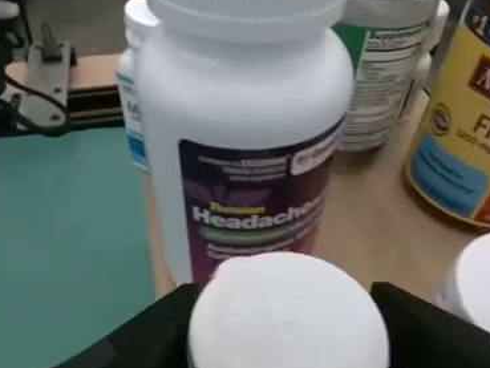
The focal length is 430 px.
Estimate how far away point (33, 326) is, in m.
0.324
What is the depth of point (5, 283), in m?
0.347
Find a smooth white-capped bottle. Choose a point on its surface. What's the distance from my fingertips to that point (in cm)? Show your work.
Where the fingertips would meet: at (284, 298), depth ≈ 10.9 cm
Smooth white-capped bottle: at (287, 332), depth ≈ 8.4 cm
Ahead = object depth − fingertip depth = 8.4 − 10.9 = -2.5 cm
Right of the fingertips ≈ -0.2 cm
Down from the fingertips ≈ 0.2 cm
Total distance = √(ahead² + right² + down²) = √((-2.5)² + (-0.2)² + 0.2²) = 2.5 cm
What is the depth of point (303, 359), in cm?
8.1
